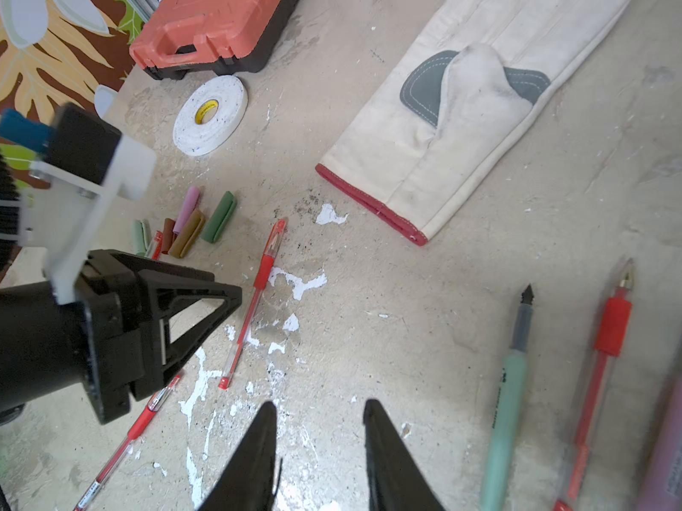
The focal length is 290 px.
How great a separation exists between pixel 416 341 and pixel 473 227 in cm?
8.8

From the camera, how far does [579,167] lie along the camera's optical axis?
0.21 m

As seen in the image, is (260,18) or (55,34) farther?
(55,34)

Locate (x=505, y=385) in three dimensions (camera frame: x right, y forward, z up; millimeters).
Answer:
(93, 174, -70)

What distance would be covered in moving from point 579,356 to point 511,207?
3.77 inches

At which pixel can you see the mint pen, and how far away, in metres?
(506, 398), 0.173 metres

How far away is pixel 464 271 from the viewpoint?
211mm

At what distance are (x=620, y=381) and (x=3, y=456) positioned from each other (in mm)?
576

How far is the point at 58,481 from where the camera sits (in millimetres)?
264

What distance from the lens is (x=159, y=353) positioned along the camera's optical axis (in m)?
0.16

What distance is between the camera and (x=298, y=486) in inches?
7.76

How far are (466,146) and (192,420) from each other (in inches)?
12.10

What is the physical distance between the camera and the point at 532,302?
0.632ft

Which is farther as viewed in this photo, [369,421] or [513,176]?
[513,176]

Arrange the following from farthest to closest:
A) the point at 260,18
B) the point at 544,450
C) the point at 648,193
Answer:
the point at 260,18
the point at 648,193
the point at 544,450

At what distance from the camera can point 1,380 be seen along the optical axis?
0.11m

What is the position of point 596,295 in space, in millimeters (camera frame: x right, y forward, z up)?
(149, 184, -22)

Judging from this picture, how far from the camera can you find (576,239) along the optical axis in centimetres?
19.7
